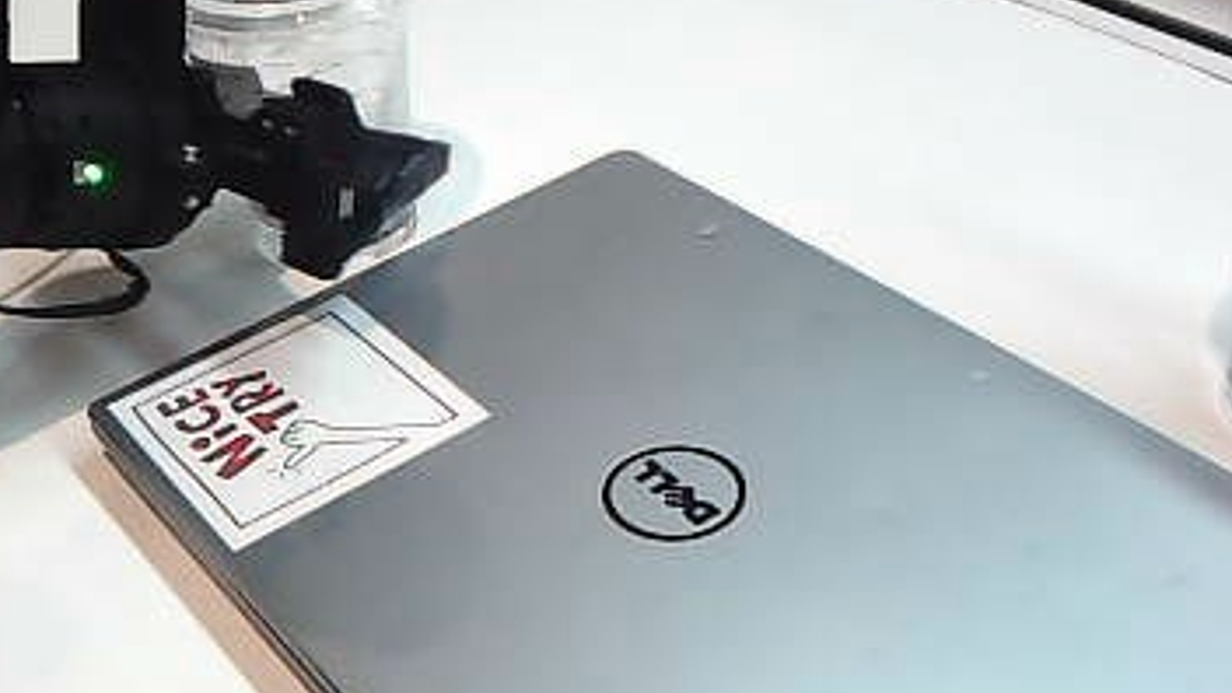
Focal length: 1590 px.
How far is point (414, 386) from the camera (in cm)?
50.8
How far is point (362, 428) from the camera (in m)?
0.496
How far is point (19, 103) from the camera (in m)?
0.478
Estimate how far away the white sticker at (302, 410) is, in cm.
52.4
